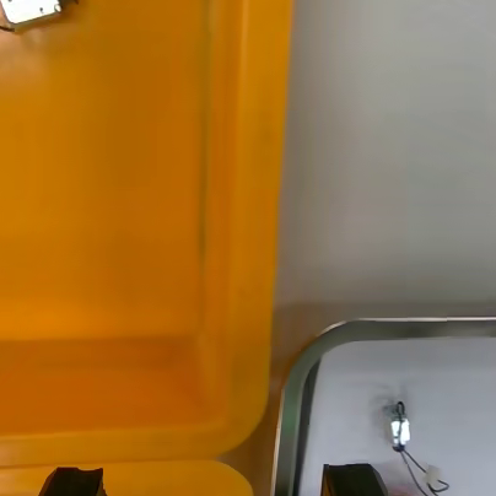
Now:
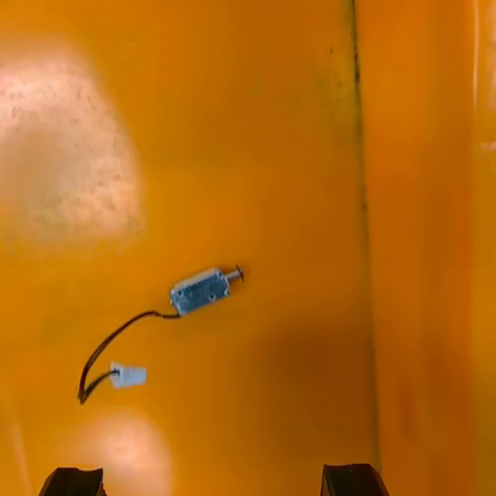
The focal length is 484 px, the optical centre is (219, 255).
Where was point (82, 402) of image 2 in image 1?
out of view
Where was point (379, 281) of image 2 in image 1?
[209, 31]
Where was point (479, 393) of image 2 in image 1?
[240, 78]
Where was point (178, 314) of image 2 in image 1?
[9, 29]
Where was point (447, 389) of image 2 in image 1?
[226, 93]
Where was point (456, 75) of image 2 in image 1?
out of view
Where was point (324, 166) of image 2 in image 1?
out of view
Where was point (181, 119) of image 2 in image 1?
out of view
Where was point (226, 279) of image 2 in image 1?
out of view
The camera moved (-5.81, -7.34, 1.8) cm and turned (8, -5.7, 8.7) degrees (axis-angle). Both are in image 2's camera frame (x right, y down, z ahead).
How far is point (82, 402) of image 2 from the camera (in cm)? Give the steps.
Match in image 1: out of view, so can't triangulate
Estimated depth ~ 19.6 cm
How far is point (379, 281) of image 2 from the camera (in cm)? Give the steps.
Match in image 1: (209, 31)
Lens distortion: small
Without the rotation = (209, 31) rotated by (-8, 5.7, -8.7) degrees = (229, 109)
Disparity in y = 109 - 281 = -172 px
Pixels from centre = 109 - 255 = -146 px
Depth = (focal length * move down - pixels from centre * move ahead) / disparity = (484 * (-7.34) - (-146) * 1.8) / (-172) = (-3552.56 - (-262.8)) / (-172) = -3289.76 / (-172) = 19.1 cm
